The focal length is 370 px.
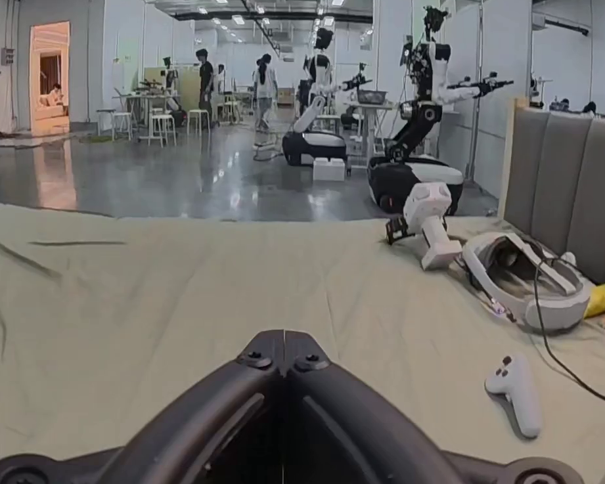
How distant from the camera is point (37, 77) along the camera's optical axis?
559.0 centimetres

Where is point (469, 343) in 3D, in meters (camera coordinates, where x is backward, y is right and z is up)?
(-0.551, 0.263, -0.170)

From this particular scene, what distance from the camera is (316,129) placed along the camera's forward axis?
4356mm

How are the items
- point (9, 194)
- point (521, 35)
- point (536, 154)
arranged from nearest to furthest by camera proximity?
point (536, 154) → point (521, 35) → point (9, 194)

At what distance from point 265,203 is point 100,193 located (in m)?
1.51

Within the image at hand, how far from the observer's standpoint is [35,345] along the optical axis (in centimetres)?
46.2

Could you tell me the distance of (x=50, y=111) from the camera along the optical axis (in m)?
5.95

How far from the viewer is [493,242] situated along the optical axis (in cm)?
71.0

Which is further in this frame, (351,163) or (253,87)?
(253,87)

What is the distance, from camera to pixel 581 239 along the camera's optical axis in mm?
706

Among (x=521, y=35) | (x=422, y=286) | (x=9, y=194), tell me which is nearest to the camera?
(x=422, y=286)

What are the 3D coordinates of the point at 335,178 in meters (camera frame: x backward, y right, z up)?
(-3.491, 0.314, 0.599)

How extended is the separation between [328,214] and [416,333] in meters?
2.05

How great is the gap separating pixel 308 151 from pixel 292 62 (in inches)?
139.00

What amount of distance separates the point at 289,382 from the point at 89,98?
7382 millimetres

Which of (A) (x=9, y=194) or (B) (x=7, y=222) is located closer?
(B) (x=7, y=222)

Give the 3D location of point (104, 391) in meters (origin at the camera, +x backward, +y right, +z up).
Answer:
(-0.416, -0.247, -0.202)

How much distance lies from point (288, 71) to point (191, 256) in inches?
255.90

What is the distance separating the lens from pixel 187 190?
3.12 m

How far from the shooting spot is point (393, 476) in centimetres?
5.9

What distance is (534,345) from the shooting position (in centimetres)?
52.7

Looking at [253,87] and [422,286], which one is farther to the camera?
[253,87]

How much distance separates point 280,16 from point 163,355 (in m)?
7.25
